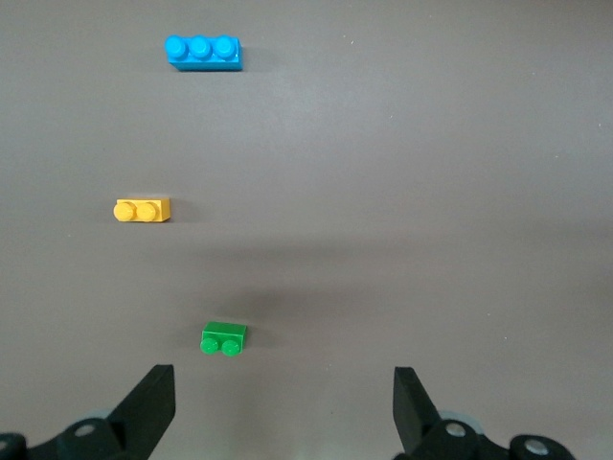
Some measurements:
**Question:** How far to the side of the end effector does the green two-stud brick lie? Reply in plain English.
**Answer:** 11.7 cm left.

**Question:** How much further along its pointing direction must the tool tip go to reach the level of the green two-stud brick? Reply in plain English.
**Answer:** Around 38.6 cm to go.

